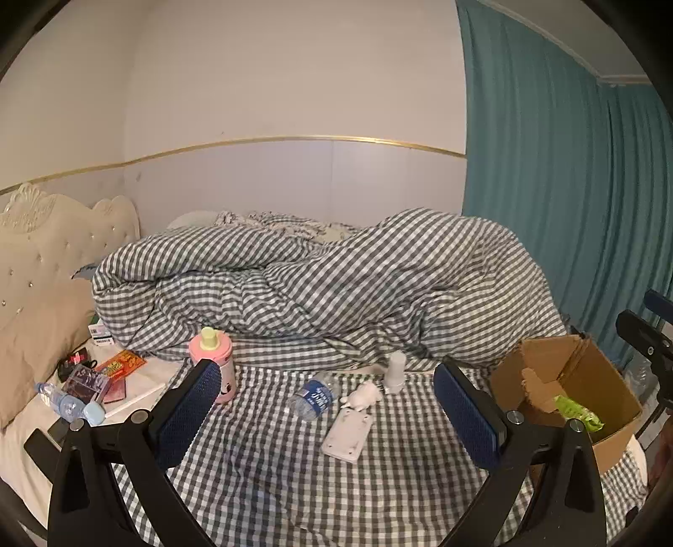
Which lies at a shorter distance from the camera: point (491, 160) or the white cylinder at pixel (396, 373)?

The white cylinder at pixel (396, 373)

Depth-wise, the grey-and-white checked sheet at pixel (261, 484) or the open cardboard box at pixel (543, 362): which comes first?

The grey-and-white checked sheet

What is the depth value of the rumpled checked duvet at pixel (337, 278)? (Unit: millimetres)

481 mm

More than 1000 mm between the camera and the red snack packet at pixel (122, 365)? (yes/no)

No

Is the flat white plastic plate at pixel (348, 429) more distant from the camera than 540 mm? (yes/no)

No

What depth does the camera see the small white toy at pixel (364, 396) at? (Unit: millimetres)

461 mm

